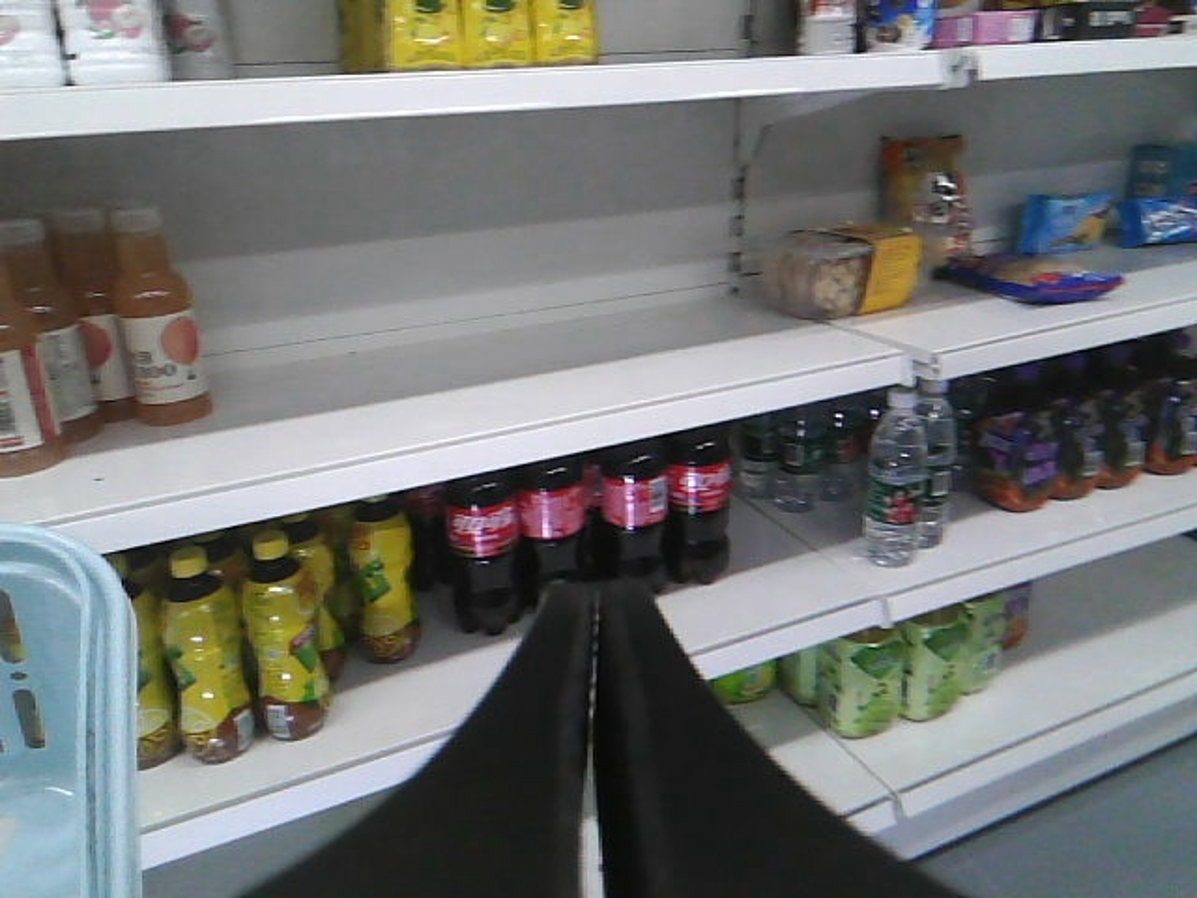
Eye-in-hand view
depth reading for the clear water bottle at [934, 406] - 1105 mm
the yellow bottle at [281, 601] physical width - 55 mm
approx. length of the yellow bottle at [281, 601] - 209 mm
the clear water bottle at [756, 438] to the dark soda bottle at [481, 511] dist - 484 mm
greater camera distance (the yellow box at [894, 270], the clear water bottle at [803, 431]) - The clear water bottle
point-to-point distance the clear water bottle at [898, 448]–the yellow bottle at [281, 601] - 708 mm
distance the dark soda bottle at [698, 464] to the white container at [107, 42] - 693 mm
